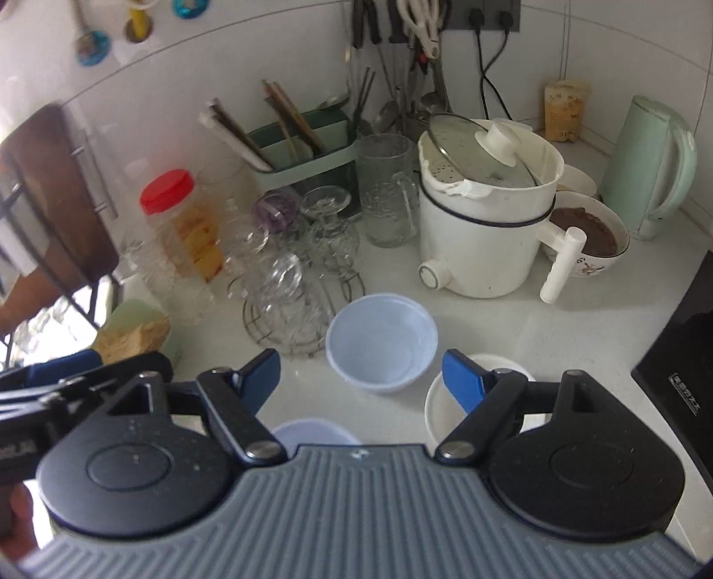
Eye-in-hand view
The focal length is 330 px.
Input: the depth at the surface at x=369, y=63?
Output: Approx. 43.8 centimetres
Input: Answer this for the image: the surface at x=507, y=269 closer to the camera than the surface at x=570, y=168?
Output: Yes
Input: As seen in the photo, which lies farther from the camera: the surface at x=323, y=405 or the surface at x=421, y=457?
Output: The surface at x=323, y=405
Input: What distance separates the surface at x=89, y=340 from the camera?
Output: Approx. 41.1 centimetres
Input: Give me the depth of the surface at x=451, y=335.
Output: Approx. 38.6 centimetres
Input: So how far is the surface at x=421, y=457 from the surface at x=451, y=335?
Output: Approx. 35.2 centimetres
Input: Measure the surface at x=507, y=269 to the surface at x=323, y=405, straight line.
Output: Approx. 26.9 centimetres
